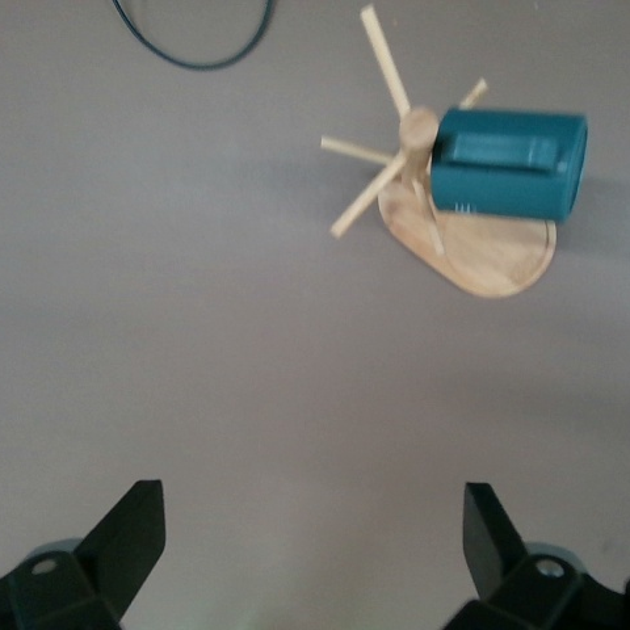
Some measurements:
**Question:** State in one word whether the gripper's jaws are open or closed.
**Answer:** Open

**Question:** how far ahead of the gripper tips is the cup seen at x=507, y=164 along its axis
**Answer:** 18.7 centimetres

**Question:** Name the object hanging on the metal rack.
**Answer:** The rack is made of wood rather than metal, and a teal mug is hanging on it.

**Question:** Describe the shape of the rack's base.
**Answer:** The base is a flat slab with rounded ends.

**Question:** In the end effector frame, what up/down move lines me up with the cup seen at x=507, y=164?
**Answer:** up: 15.0 centimetres

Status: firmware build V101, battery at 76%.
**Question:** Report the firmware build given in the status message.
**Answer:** The firmware build is V101.

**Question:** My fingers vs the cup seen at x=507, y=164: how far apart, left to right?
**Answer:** right: 11.8 centimetres

